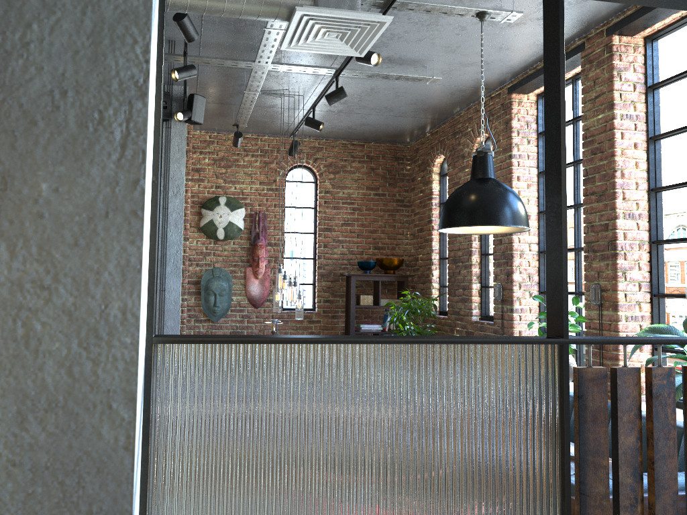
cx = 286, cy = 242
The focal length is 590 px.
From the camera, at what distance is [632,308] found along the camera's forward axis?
378 centimetres

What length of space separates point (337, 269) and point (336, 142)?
1.56 meters

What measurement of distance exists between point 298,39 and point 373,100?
257 centimetres

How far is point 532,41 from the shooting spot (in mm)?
4317

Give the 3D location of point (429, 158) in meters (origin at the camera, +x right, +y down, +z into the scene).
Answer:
(1.62, -0.95, 6.74)

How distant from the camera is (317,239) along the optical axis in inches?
280

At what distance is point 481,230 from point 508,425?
9.45 feet

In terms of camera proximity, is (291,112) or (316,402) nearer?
(316,402)

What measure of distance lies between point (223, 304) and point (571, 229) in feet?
12.2

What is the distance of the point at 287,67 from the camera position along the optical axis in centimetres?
454

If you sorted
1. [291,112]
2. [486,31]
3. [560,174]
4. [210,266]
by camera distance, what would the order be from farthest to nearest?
[210,266]
[291,112]
[486,31]
[560,174]

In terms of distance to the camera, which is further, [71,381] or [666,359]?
[666,359]

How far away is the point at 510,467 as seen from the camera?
1.03m

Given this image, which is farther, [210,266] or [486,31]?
[210,266]

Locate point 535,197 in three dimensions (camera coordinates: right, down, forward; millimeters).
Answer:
(2129, -384, 5070)

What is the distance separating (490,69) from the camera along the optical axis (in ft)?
16.0

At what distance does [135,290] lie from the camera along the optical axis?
2.62 feet

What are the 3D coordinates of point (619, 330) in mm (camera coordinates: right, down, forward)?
(2111, 559, 3755)

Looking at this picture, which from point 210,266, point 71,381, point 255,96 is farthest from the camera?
point 210,266

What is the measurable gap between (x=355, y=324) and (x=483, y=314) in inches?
71.7

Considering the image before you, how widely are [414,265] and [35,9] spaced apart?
6564 millimetres

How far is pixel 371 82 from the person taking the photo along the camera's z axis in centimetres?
524

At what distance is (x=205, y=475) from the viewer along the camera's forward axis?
0.93m
